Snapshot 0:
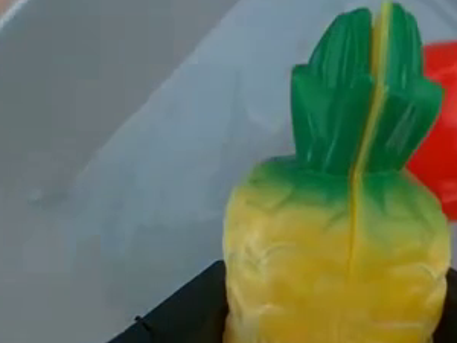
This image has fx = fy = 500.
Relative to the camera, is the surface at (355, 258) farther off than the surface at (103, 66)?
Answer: No.
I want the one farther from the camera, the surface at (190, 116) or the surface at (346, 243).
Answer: The surface at (190, 116).
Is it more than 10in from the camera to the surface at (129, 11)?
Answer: No.
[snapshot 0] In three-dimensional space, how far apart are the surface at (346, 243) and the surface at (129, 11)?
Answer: About 4.4in.
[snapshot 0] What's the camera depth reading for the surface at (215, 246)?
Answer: About 6.5in.
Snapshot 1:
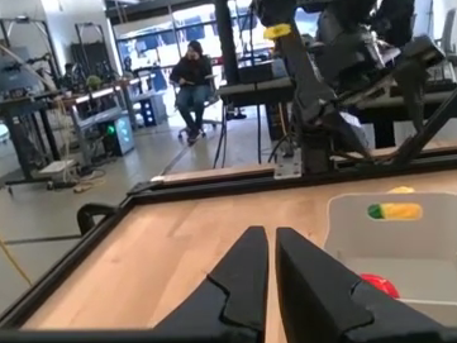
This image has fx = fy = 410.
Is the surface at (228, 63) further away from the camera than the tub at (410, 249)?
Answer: Yes.
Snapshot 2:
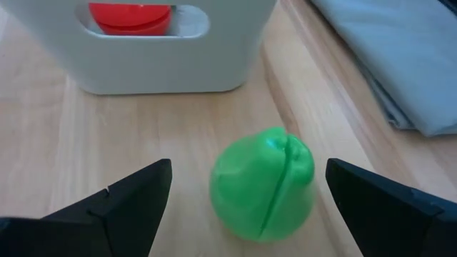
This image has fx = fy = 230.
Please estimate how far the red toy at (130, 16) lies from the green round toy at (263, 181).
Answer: About 5.1in.
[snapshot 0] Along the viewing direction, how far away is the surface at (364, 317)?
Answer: About 3.0in.
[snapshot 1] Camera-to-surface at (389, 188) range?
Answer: About 25.9in.
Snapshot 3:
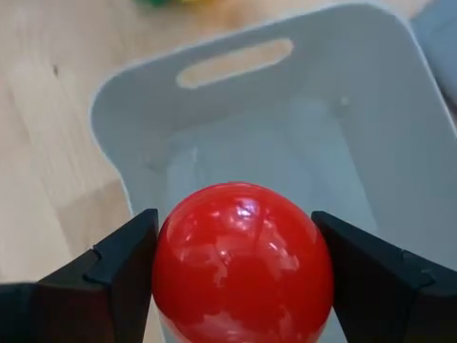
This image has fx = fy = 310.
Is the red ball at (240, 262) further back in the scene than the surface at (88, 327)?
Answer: Yes.
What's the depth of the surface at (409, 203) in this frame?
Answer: About 6.2in.
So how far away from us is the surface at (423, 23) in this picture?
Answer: About 7.6in.
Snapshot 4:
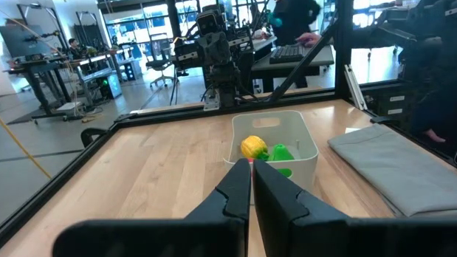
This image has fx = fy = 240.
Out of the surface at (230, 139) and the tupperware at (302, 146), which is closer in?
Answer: The tupperware at (302, 146).
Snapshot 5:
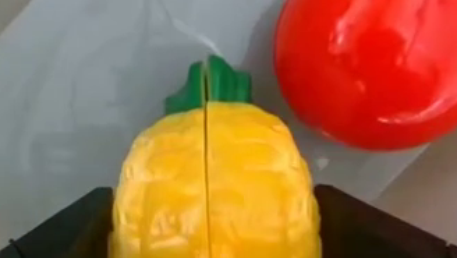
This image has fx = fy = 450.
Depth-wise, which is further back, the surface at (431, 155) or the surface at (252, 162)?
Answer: The surface at (431, 155).
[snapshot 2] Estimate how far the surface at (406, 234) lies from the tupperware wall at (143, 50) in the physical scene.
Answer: About 5.2in.
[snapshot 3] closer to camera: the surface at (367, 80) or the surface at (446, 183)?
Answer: The surface at (446, 183).
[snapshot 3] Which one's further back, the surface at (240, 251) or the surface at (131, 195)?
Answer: The surface at (131, 195).
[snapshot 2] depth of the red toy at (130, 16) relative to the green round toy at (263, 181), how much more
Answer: About 2.4in.
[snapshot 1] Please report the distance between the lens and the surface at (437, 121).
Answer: About 26.6in.
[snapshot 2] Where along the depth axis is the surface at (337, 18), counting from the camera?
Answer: About 8.0in.
